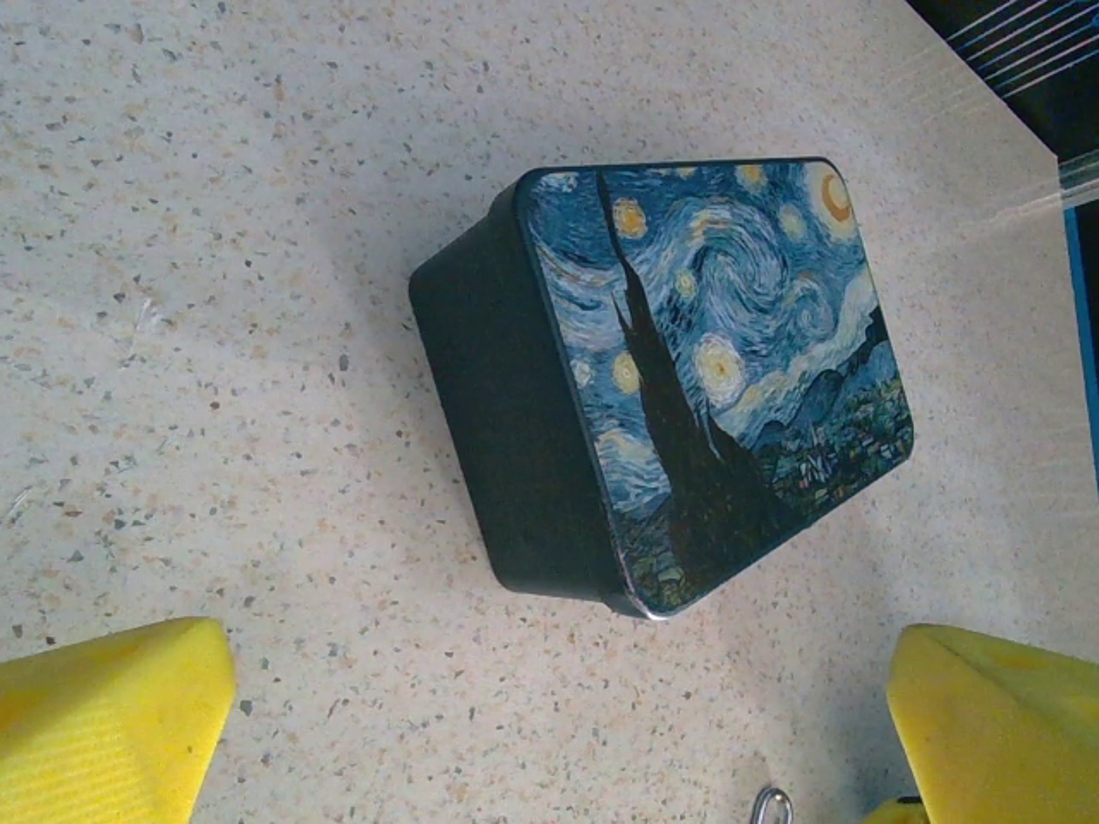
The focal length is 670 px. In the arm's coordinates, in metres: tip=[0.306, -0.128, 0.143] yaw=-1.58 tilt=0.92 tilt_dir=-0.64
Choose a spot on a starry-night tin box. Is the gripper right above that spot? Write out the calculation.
Starry-night tin box: at (665, 373)
Going straight down, the gripper lands at: (288, 605)
Offset right in the picture ≈ 0.080 m
Offset up in the picture ≈ 0.068 m
Picture right, in the arm's axes = (cos(yaw), sin(yaw)) = (cos(-1.58), sin(-1.58)) = (-0.009, -1.000)
Picture up, in the arm's axes = (-sin(yaw), cos(yaw)) = (1.000, -0.009)
Move = offset right * picture right + offset up * picture up = 0.080 * (-0.009, -1.000) + 0.068 * (1.000, -0.009) = (0.067, -0.081) m
New position = tip + move = (0.306, -0.128) + (0.067, -0.081) = (0.373, -0.209) m
Distance to move = sqrt(0.067^2 + (-0.081)^2) = 0.105 m
Lined up (within 0.02 m)? 0.105 >= 0.02, so no
